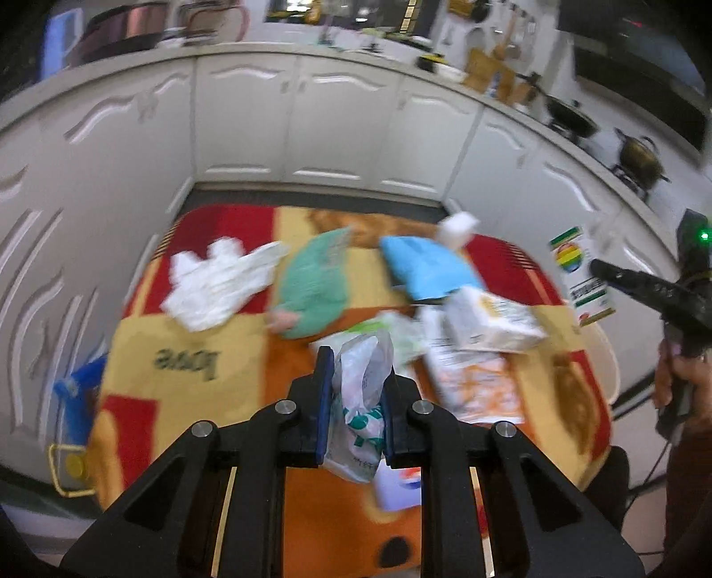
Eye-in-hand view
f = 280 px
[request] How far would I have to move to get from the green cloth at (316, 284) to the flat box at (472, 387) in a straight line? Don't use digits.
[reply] six inches
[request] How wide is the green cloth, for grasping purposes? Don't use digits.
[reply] two inches
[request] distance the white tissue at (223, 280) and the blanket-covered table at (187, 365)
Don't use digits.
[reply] three inches
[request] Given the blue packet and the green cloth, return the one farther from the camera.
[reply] the blue packet
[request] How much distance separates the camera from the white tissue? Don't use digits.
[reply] eight inches
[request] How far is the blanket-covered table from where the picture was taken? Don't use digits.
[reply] seven inches
